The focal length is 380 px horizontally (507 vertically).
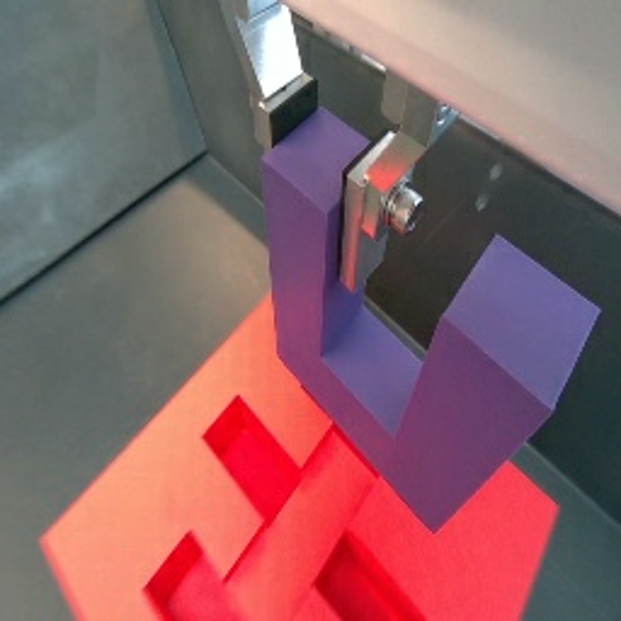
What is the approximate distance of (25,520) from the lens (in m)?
0.283

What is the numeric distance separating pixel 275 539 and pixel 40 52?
16.99 inches

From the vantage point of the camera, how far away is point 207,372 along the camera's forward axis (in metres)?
0.282

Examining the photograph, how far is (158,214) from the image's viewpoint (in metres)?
0.435

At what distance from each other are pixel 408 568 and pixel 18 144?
456 millimetres

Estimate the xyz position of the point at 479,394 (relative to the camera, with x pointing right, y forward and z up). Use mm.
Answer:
(52, 112, -19)

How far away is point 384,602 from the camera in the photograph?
0.250 metres

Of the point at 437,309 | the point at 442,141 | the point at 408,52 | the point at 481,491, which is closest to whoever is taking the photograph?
the point at 408,52

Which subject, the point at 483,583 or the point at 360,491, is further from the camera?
the point at 360,491

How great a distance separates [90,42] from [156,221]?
163mm

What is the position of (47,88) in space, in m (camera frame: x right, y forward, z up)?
(-0.270, 0.395, 0.176)

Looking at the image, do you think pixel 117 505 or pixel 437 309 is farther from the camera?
pixel 437 309

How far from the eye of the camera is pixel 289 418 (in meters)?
0.266

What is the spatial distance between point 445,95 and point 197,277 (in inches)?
13.79

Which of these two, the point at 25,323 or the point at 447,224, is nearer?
the point at 447,224

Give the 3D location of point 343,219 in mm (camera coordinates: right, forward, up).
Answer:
(14, 130, 23)

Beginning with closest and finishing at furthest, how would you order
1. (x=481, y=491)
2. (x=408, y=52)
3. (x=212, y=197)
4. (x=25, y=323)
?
(x=408, y=52), (x=481, y=491), (x=25, y=323), (x=212, y=197)

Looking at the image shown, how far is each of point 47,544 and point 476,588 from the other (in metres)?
0.256

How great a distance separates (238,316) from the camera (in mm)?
370

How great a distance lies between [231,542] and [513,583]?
0.549ft

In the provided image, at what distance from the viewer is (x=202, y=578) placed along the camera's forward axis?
258 mm

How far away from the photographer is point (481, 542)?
0.753 feet

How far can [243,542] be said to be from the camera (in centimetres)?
22.9
